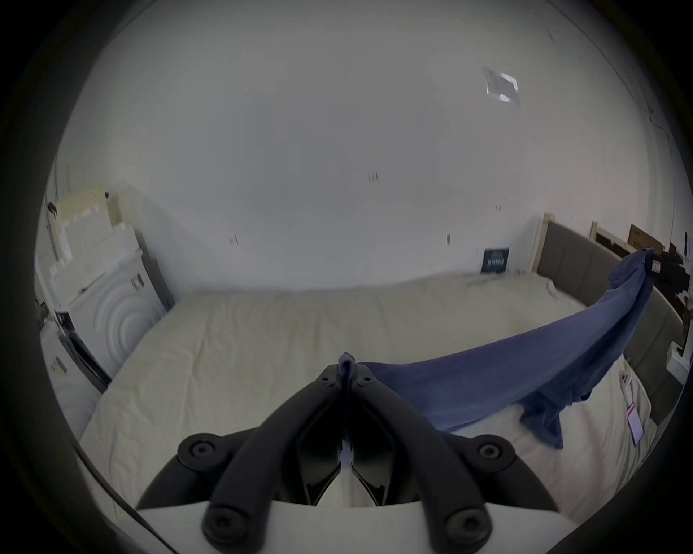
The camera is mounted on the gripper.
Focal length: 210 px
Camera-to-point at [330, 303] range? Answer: Approx. 79.3 cm.
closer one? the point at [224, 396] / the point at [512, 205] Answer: The point at [224, 396].
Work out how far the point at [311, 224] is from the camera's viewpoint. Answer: Approx. 81.4 cm.
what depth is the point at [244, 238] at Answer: Approx. 83.7 cm.
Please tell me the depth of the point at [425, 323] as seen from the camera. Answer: Approx. 63.4 cm.
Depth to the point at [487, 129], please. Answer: Approx. 58.5 cm.
